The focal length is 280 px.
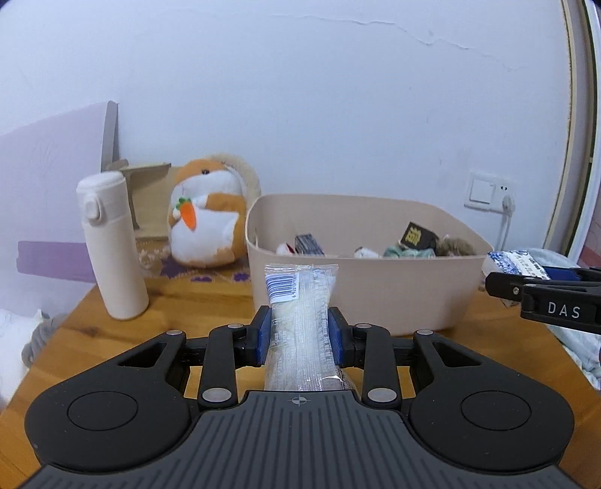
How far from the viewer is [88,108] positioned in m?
0.407

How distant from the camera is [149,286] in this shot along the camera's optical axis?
0.380 meters

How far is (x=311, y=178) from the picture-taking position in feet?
1.793

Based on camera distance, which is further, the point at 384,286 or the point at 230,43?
the point at 230,43

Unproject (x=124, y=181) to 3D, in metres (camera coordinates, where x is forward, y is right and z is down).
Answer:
(0.265, -0.197, -0.073)

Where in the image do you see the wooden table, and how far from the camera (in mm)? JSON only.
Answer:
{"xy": [187, 320], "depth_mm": 325}

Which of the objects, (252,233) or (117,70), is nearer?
(252,233)

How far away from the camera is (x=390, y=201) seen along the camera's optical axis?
0.438m

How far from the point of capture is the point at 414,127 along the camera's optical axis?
50.5cm

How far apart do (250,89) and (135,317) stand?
1.425 ft

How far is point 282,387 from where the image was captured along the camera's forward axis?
0.379 feet

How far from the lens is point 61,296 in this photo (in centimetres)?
50.0

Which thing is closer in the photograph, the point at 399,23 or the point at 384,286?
the point at 384,286

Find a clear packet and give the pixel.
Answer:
(298,320)

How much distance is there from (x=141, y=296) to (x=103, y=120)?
1.246 ft

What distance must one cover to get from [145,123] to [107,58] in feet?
0.661

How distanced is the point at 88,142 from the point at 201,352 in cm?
57.1

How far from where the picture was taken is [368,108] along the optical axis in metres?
0.489

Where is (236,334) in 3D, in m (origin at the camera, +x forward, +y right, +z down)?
(0.103, -0.024, 0.034)
